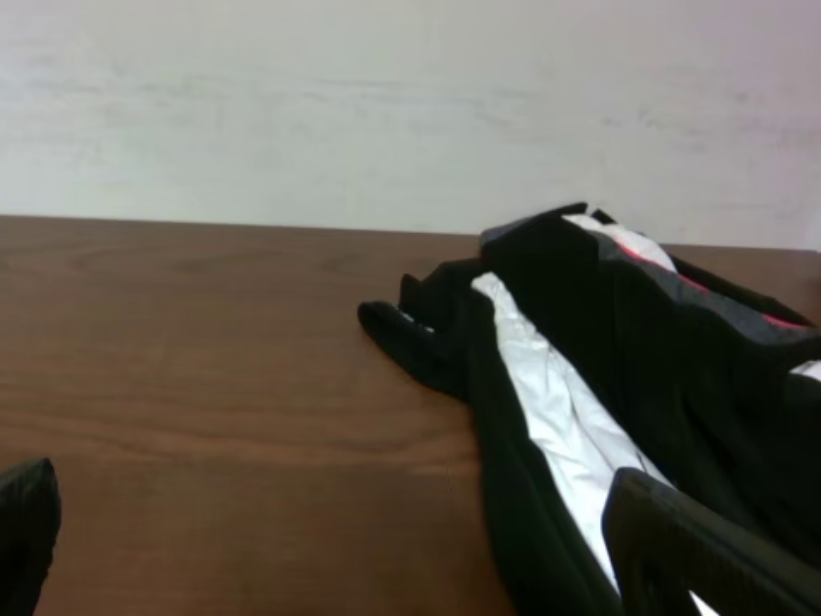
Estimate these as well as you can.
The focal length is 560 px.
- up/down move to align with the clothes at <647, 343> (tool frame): down 0.111 metres
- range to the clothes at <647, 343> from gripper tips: 0.360 metres
